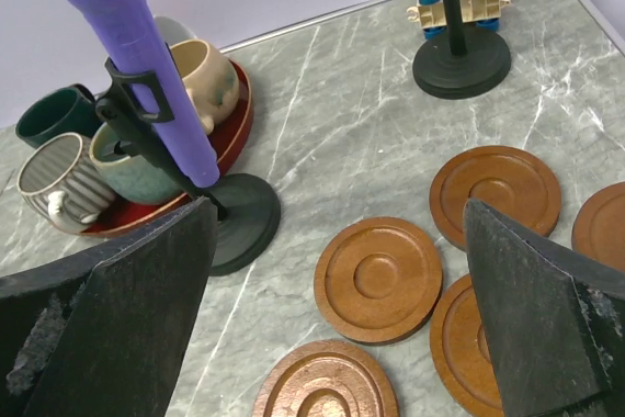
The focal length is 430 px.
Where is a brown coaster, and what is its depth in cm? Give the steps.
Pixel: (379, 270)
Edge pixels: (349, 337), (407, 222)
Apparent span = √((407 - 349)² + (337 - 222)²) = 129 px
Physical span ≈ 10.6 cm
Distance from the camera = focal length · physical span / apparent span = 430 · 10.6 / 129 = 35.3 cm
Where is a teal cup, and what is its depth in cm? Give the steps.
Pixel: (140, 182)
Edge pixels: (92, 141), (164, 202)
Apparent span = √((164 - 92)² + (202 - 141)²) = 94 px
Physical span ≈ 10.2 cm
Distance from the camera = focal length · physical span / apparent span = 430 · 10.2 / 94 = 46.7 cm
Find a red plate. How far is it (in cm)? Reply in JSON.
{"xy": [125, 215], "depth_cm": 49.8}
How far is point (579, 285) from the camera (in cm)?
7.6
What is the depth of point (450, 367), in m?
0.305
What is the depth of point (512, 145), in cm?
41.3
